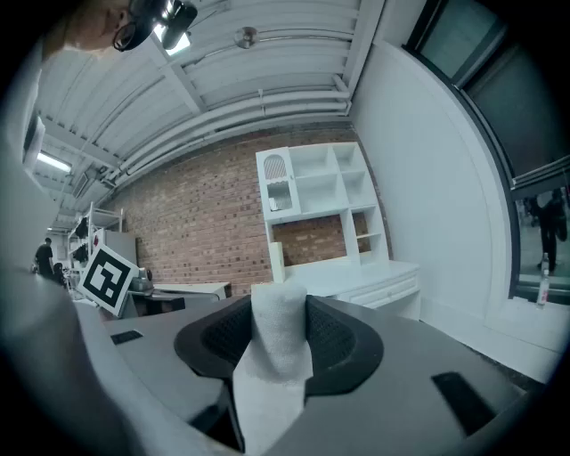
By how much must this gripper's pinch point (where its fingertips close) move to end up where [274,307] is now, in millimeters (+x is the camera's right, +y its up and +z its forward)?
(0, -5, -15)

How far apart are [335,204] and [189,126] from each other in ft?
6.18

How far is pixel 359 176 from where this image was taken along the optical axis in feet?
3.84

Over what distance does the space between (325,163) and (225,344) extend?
152.5cm

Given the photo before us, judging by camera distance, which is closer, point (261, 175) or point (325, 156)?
point (261, 175)

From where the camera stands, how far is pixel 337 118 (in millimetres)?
1481

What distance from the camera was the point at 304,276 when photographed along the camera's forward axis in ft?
3.50

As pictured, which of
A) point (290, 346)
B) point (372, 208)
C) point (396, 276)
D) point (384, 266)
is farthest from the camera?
point (372, 208)

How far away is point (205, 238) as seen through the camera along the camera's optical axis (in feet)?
4.52

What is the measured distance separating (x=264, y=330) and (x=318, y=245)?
4.234ft

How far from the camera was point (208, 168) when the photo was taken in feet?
4.80

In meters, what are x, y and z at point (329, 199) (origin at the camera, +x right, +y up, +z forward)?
(0.460, 0.300, 1.298)

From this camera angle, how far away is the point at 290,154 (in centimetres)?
118.8

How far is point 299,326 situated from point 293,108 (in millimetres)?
1825

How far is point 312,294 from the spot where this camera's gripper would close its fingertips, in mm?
671

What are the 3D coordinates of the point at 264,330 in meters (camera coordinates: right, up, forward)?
(-0.015, -0.078, 0.088)

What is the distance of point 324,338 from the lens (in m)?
0.07

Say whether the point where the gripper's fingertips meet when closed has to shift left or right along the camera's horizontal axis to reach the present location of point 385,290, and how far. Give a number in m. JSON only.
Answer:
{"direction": "right", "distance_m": 0.588}

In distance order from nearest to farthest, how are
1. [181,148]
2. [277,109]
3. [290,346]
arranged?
[290,346] < [277,109] < [181,148]

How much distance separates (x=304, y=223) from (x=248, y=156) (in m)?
1.02

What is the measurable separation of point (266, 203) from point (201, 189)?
3.172 feet

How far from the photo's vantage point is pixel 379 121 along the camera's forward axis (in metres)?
0.97

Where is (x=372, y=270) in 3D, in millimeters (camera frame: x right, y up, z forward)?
(628, -295, 834)

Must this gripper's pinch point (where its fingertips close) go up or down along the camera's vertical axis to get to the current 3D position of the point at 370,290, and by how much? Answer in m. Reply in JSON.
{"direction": "down", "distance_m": 0.291}

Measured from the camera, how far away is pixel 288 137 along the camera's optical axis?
1.47 m

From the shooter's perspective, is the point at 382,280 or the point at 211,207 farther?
the point at 211,207
